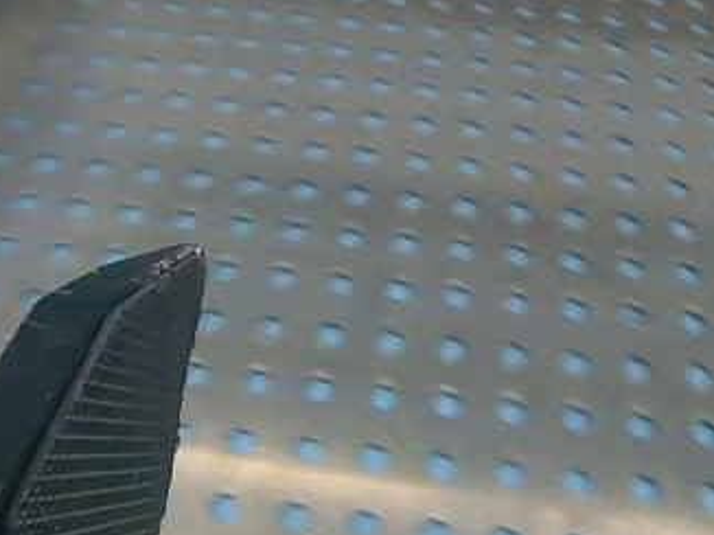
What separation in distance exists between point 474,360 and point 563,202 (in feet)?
0.221

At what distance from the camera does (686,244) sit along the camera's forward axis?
272mm

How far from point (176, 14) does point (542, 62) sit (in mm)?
143

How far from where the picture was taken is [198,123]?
301mm

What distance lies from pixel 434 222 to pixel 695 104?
0.113 m

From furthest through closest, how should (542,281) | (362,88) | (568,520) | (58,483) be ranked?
(362,88) → (542,281) → (568,520) → (58,483)

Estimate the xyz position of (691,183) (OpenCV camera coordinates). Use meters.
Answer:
(0.113, -0.028, 0.287)

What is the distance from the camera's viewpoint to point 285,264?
268 millimetres

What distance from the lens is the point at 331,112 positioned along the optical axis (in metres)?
0.305

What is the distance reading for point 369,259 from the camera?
0.269 m

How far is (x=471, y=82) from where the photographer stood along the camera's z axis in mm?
314

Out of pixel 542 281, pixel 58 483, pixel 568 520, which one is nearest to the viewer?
pixel 58 483

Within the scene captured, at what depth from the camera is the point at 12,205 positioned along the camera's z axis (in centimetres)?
28.0

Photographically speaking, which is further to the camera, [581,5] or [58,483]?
[581,5]

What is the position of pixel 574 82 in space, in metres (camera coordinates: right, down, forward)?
(0.081, -0.069, 0.314)

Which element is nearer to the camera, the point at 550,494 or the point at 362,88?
the point at 550,494

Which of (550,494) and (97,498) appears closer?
(97,498)

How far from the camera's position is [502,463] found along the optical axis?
0.758 ft

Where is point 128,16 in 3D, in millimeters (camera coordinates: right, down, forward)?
(-89, -97, 333)

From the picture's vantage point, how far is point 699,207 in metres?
0.280

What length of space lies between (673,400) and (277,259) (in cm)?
12.2

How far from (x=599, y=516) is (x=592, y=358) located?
4.5 cm
